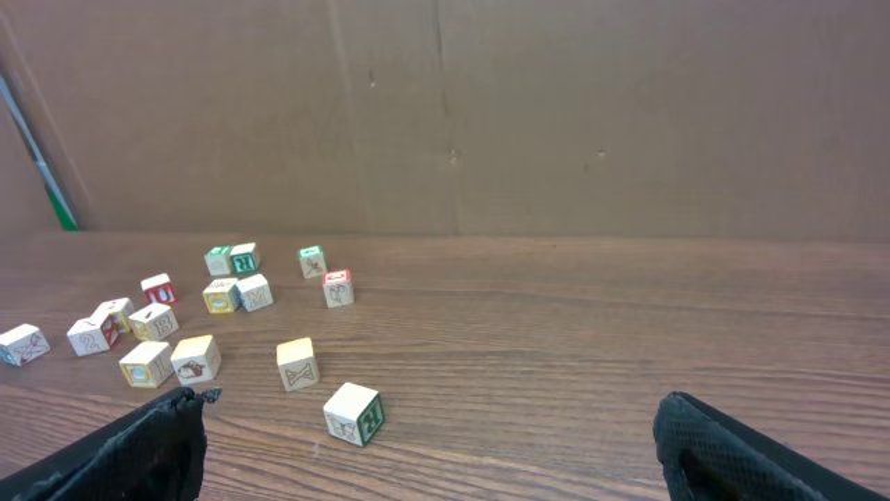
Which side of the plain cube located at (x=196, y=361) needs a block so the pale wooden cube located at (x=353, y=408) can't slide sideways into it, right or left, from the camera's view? right
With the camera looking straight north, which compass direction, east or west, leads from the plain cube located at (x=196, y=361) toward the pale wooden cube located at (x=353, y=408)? east
